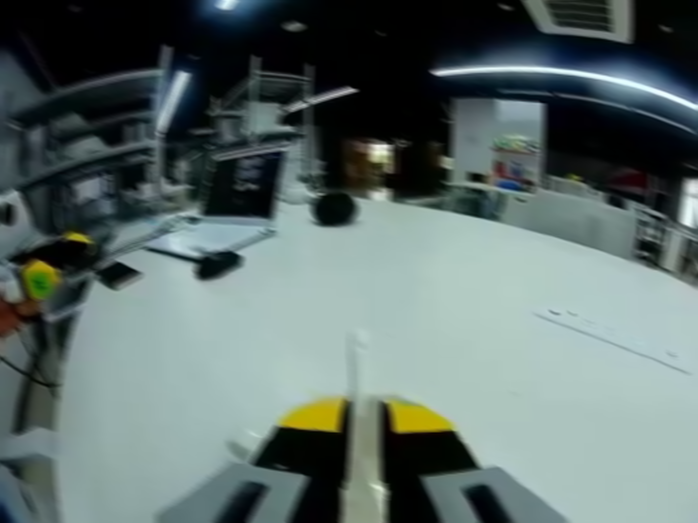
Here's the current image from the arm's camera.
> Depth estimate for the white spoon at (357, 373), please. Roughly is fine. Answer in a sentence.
The white spoon at (357, 373) sits about 9 in away.
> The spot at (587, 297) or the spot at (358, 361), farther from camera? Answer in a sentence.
My answer is the spot at (587, 297).
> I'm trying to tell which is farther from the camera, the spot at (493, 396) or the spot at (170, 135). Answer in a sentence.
I'd go with the spot at (170, 135).
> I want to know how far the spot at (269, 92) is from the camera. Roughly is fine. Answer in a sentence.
I'd estimate 95 in.
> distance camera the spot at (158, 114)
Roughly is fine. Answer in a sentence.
Its depth is about 56 in.
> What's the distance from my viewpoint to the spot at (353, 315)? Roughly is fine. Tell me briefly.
13 in, roughly.
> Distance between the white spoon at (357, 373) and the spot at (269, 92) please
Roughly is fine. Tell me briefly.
118 in or so.
